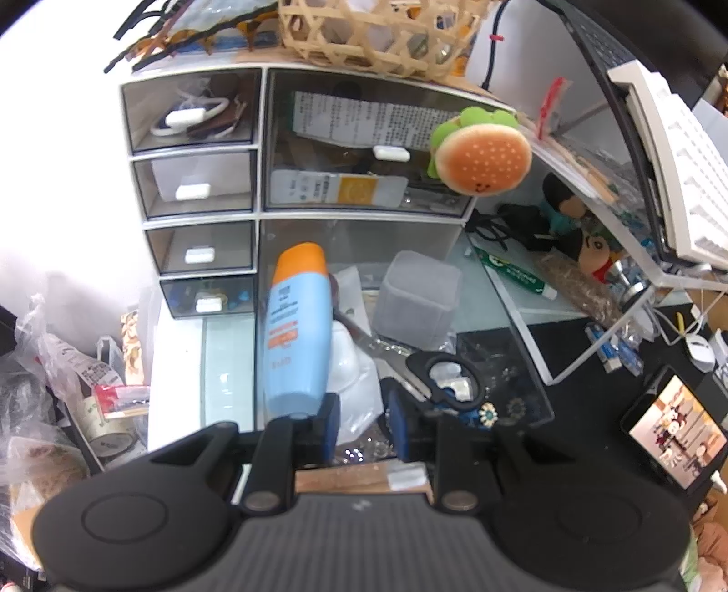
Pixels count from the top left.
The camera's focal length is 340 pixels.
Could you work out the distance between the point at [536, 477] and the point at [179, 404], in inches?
8.7 in.

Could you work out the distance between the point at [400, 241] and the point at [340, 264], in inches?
1.9 in.

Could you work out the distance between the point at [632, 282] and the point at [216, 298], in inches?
11.9 in.

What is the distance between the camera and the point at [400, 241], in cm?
24.5 cm.

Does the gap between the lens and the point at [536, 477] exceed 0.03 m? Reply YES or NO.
YES.

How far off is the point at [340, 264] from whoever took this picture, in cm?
25.2 cm.

